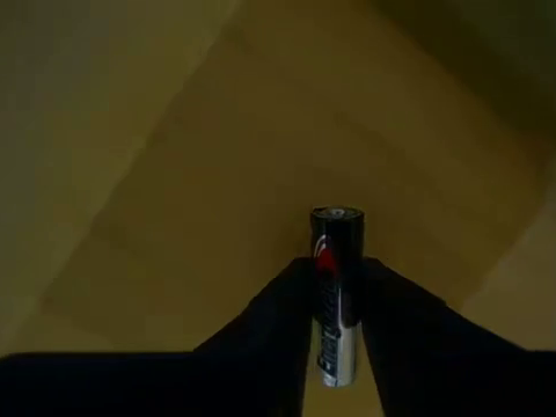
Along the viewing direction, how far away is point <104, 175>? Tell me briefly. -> The z-distance from the camera to point <104, 175> is 11.5 centimetres.
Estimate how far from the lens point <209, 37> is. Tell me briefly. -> From the lens, point <209, 37> is about 10.8 centimetres away.
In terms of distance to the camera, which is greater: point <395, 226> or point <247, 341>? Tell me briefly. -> Depth comparison of point <395, 226> and point <247, 341>: the farther is point <395, 226>.
